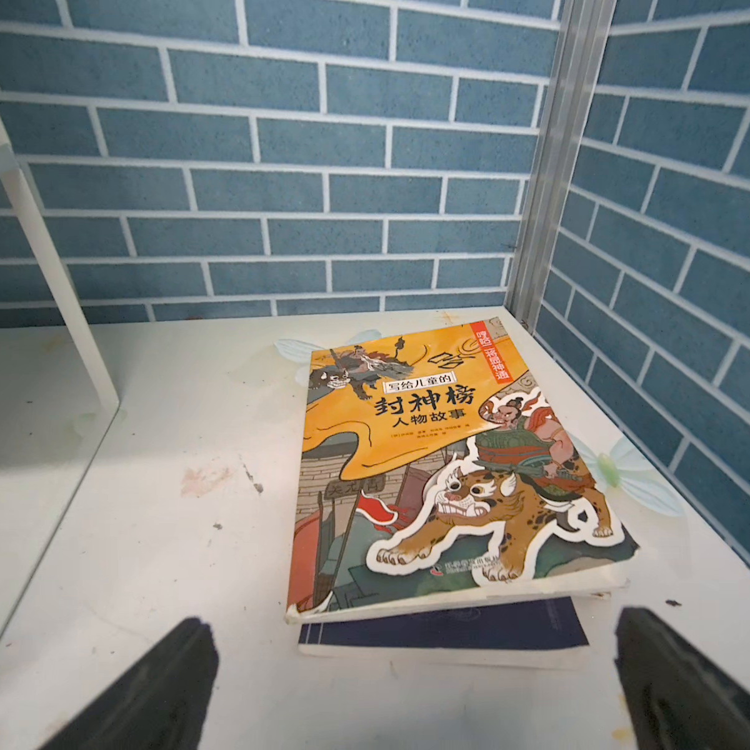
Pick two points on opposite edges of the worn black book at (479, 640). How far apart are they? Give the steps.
Real span ≈ 11.5 cm
Edge pixels: (345, 655), (582, 630)
Span in pixels = √((582 - 345)² + (655 - 630)²) = 238 px
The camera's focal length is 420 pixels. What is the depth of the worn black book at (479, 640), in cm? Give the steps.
Depth = focal length · real span / span in pixels = 420 · 11.5 / 238 = 20.3 cm
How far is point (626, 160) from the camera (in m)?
0.380
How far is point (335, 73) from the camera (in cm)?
38.6
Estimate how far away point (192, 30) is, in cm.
34.7
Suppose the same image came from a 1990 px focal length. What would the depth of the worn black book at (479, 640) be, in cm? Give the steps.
Depth = focal length · real span / span in pixels = 1990 · 11.5 / 238 = 96.2 cm
